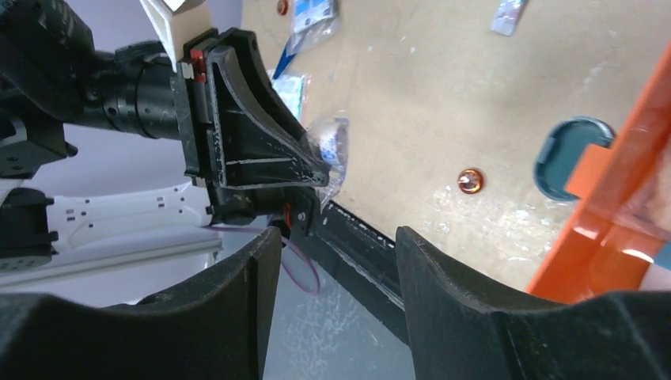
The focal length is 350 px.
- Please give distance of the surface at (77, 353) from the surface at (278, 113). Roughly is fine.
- 24 cm
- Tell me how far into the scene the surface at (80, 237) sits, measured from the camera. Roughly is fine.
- 45 cm
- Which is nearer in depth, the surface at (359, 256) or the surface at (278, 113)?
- the surface at (278, 113)
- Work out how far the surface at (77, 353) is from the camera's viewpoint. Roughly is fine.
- 4 cm
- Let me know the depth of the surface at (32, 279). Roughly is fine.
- 64 cm
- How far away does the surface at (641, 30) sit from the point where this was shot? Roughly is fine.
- 24 cm
